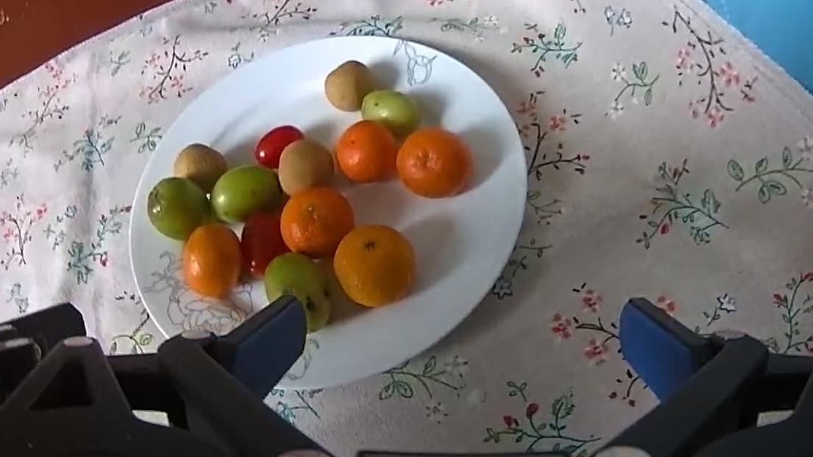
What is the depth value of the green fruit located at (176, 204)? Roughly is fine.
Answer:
I'd say 23 cm.
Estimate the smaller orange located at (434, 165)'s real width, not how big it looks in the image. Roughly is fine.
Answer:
Approximately 3 cm.
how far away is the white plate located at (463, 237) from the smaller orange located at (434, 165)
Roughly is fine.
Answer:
Roughly 3 cm.
